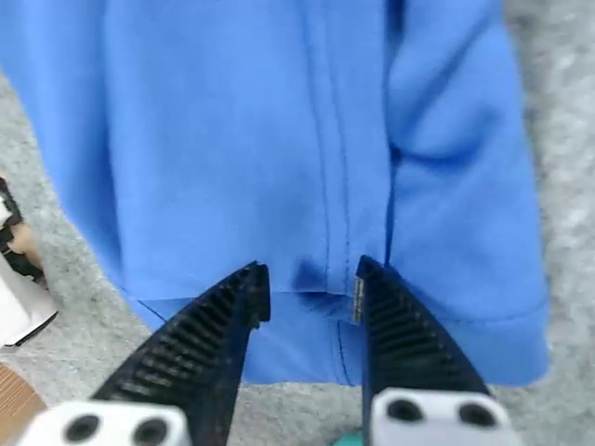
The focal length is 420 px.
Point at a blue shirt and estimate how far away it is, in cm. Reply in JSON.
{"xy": [232, 140], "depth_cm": 12.2}
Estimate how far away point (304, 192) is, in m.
0.123
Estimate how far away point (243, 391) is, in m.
0.206
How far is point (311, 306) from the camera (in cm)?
14.2
